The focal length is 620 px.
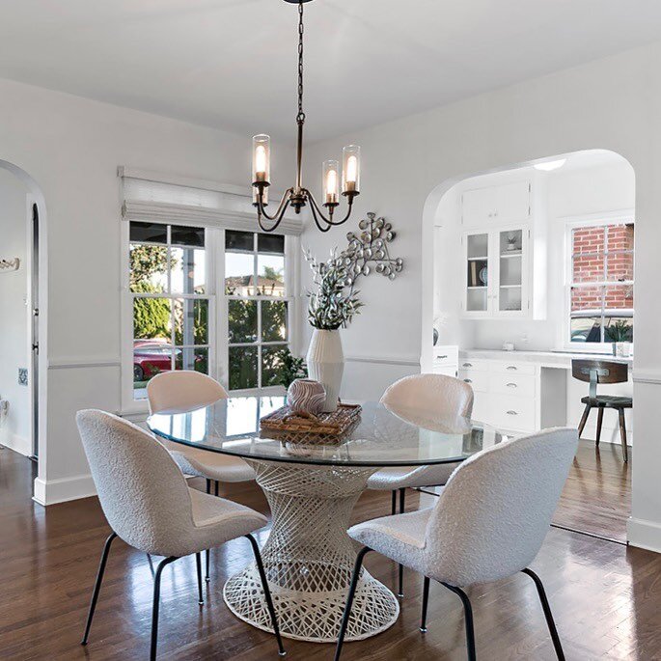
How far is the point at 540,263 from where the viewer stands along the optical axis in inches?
248

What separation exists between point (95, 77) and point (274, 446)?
8.89 ft

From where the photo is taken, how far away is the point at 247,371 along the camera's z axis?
5.02 metres

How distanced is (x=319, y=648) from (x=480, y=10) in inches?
108

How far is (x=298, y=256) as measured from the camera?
17.5ft

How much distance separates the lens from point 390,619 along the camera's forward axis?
2.46 metres

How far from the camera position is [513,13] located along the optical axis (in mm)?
2826

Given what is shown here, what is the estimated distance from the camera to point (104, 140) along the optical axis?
4.16 m

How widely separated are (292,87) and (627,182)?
3660 mm

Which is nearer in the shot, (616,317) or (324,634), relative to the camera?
(324,634)

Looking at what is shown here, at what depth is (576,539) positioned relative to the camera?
3.39m

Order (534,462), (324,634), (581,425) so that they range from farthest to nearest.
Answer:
(581,425) > (324,634) > (534,462)

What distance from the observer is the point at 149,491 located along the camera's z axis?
6.24 ft

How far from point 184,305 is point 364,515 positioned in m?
2.08

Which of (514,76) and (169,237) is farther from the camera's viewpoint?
(169,237)

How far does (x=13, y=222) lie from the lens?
550 centimetres

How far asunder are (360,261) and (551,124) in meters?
1.69

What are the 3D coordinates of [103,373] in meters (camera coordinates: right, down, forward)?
(-1.53, 0.29, 4.19)

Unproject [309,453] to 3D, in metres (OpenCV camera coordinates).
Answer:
(-0.07, 0.40, 2.03)

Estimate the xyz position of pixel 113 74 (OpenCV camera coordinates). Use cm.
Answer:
(-126, -148, 361)

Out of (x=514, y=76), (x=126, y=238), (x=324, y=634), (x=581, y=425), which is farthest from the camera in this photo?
(x=581, y=425)

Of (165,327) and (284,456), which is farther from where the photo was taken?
(165,327)

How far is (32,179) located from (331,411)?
258 centimetres
